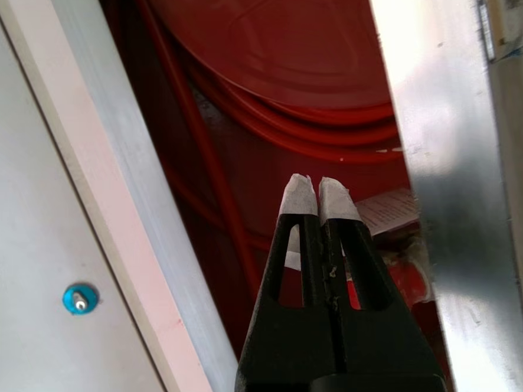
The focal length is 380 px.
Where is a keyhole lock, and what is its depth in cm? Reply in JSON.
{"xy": [81, 294], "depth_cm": 57.9}
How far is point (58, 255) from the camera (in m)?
0.565
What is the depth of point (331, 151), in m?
0.504
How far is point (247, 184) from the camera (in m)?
0.528
